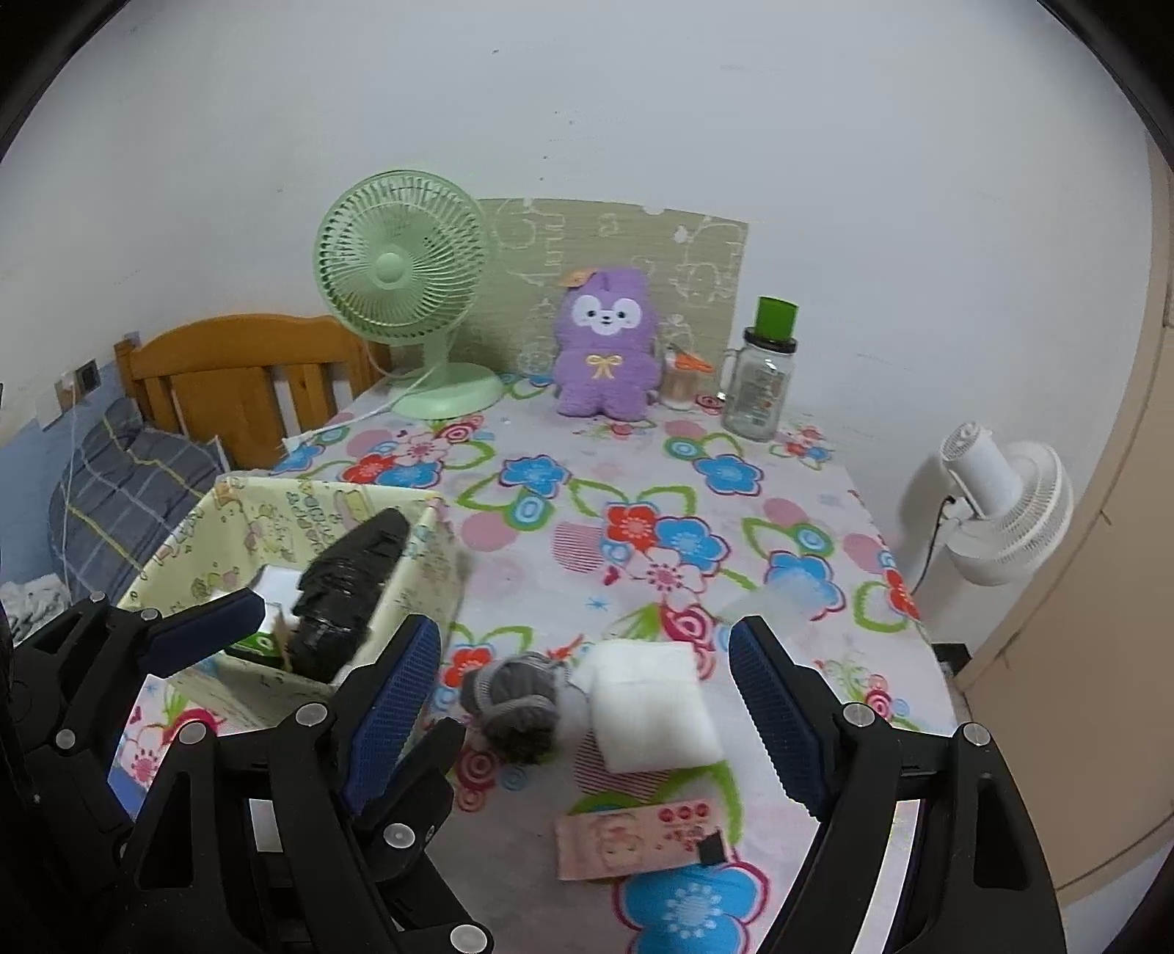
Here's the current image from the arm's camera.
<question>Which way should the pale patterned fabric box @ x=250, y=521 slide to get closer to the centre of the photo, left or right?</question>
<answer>right</answer>
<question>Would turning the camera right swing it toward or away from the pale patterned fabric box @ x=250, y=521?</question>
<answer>away from</answer>
